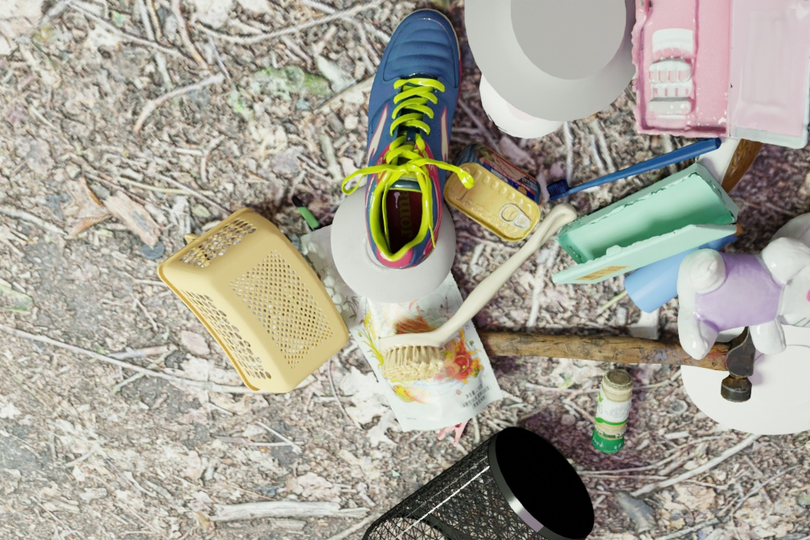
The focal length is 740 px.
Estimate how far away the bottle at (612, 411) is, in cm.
90.7
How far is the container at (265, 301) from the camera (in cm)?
83.1
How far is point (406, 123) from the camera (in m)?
0.631
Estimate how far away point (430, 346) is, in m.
0.754
